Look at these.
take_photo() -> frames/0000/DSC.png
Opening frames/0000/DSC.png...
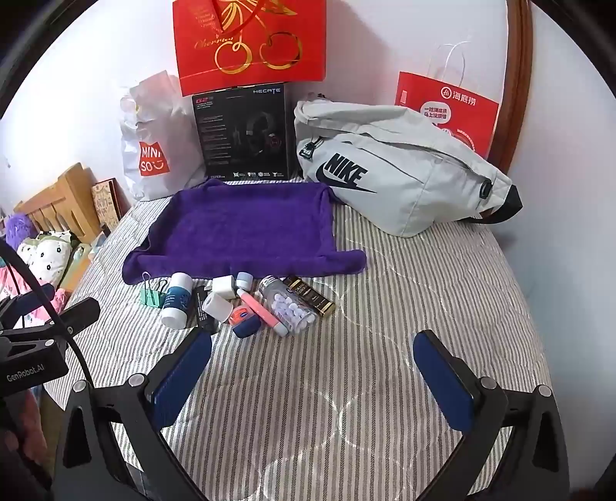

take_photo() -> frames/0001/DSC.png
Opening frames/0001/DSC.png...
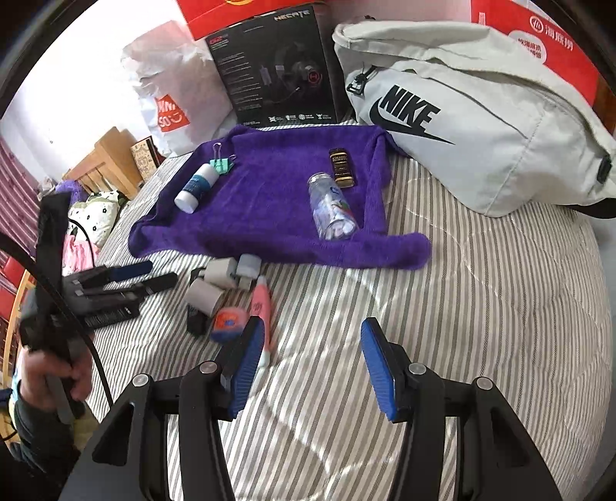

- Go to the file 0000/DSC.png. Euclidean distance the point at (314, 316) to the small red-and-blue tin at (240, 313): 9.2 cm
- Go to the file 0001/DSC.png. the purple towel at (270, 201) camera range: 28.8 cm
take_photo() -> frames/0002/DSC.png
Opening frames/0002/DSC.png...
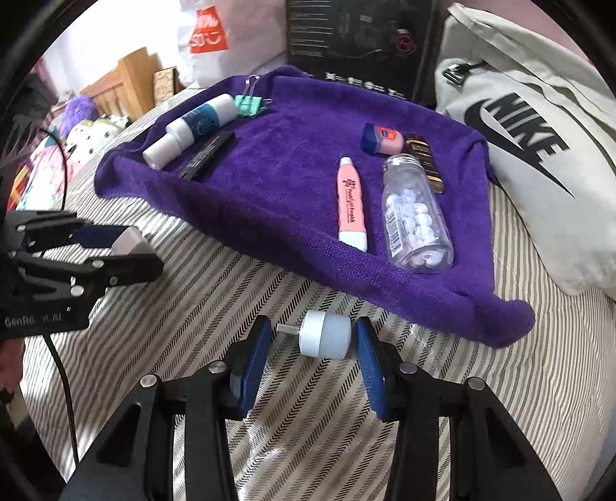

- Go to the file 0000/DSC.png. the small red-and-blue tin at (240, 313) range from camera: 27.8 cm
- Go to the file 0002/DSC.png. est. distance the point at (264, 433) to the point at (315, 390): 3.6 cm
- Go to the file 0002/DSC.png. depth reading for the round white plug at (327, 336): 10.4 cm
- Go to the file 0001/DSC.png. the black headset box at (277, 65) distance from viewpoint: 29.1 cm
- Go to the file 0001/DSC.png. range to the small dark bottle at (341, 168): 28.0 cm
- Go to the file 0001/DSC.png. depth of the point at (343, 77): 31.4 cm
